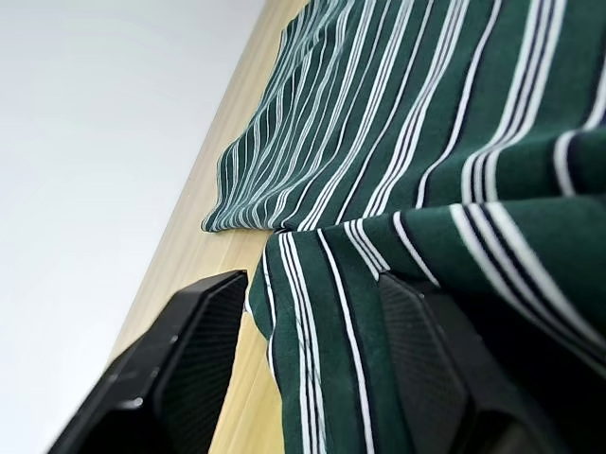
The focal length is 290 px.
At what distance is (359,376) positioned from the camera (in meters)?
0.102

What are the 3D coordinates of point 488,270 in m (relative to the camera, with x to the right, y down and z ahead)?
(0.042, 0.006, 0.066)

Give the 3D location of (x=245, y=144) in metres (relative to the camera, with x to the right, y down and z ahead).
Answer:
(-0.075, -0.120, 0.346)

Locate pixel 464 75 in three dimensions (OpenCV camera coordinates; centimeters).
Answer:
(5.8, -6.2, 10.6)

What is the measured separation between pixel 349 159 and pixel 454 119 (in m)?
0.061

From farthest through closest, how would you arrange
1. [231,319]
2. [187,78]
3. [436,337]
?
1. [187,78]
2. [231,319]
3. [436,337]

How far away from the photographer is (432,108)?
0.376 ft

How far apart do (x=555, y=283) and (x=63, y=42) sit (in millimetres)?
768

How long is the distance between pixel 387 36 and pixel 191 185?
18.83 inches

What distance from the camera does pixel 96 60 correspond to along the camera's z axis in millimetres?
540

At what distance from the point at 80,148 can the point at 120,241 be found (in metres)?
0.184

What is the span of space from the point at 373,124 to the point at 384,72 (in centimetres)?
3.5

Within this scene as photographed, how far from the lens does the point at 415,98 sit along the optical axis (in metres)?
0.127

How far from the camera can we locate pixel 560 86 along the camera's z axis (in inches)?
3.04

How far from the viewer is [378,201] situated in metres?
0.117

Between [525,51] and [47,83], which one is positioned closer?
[525,51]

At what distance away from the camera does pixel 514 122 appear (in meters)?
0.086

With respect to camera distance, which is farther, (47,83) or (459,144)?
(47,83)

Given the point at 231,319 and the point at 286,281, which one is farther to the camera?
the point at 286,281

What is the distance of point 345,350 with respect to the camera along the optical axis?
11.0 centimetres

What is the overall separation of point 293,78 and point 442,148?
236 millimetres

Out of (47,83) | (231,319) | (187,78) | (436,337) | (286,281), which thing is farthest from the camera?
(187,78)

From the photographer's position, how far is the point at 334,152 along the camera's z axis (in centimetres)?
17.6
